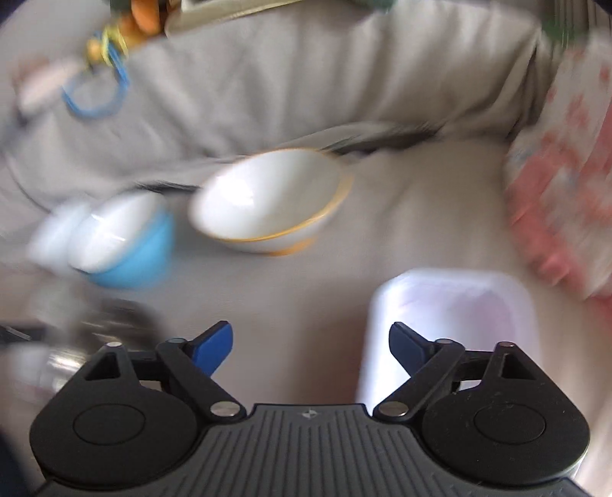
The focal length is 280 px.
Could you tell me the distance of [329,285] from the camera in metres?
0.250

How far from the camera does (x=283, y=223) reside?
31.6 cm

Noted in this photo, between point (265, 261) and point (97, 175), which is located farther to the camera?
point (97, 175)

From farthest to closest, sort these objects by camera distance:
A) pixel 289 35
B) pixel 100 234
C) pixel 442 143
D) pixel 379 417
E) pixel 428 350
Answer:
pixel 442 143 → pixel 289 35 → pixel 100 234 → pixel 428 350 → pixel 379 417

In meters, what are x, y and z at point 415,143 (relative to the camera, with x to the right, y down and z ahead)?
(0.170, -0.186, 0.412)

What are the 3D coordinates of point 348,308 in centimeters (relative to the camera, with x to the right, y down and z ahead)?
(3.1, 4.1, 23.1)

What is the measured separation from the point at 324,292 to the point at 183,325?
13.7 centimetres

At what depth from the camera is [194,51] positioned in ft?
1.119

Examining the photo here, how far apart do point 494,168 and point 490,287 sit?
0.232 metres

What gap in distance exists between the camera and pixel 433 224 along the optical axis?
0.902 feet

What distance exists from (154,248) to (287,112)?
31.0cm

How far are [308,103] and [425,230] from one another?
0.297 meters

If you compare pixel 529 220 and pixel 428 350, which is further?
pixel 529 220

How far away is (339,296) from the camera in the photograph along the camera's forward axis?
240mm

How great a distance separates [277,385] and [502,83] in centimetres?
58.1

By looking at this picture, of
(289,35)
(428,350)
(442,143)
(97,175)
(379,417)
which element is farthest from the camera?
(97,175)

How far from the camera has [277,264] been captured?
27.6 cm

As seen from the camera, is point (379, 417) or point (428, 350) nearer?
point (379, 417)

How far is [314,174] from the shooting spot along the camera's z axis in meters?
0.293

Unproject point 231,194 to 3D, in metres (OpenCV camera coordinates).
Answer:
(-0.087, -0.071, 0.300)

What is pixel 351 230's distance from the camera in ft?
0.944

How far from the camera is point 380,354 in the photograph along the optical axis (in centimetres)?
16.8

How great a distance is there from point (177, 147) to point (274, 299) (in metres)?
0.373
